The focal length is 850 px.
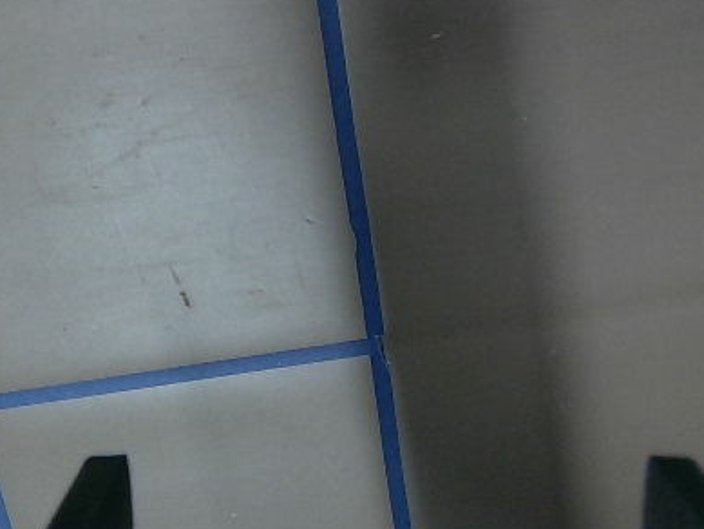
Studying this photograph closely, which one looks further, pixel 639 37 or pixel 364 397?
pixel 364 397

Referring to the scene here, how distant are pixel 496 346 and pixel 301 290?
0.120 m

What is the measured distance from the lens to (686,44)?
445 millimetres

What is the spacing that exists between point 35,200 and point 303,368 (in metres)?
0.181

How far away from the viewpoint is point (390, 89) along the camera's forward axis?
0.447 metres

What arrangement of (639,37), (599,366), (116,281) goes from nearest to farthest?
(639,37) < (116,281) < (599,366)

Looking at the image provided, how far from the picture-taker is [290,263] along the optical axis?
480mm

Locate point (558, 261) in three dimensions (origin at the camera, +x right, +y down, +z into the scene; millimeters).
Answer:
(117, -2, 487)

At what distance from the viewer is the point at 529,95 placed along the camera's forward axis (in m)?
0.452

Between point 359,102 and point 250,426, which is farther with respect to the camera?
point 250,426

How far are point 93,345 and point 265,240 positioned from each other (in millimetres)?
121

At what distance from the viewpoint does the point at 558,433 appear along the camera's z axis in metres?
0.528

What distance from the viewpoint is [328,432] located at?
0.521m

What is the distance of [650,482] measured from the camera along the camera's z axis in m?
0.136

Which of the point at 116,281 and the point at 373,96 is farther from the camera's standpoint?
the point at 116,281

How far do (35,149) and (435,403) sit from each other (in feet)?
0.895

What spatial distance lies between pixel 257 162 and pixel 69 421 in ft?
0.651

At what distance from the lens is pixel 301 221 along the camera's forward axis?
47.2 cm

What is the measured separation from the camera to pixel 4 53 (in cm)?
43.0

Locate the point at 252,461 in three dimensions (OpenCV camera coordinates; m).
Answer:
(-0.061, 0.120, 0.526)

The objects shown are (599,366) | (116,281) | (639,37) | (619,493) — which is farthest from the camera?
(619,493)

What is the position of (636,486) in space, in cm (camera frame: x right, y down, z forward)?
(17.5, 13.7, 54.4)

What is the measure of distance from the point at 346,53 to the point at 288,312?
0.498 feet
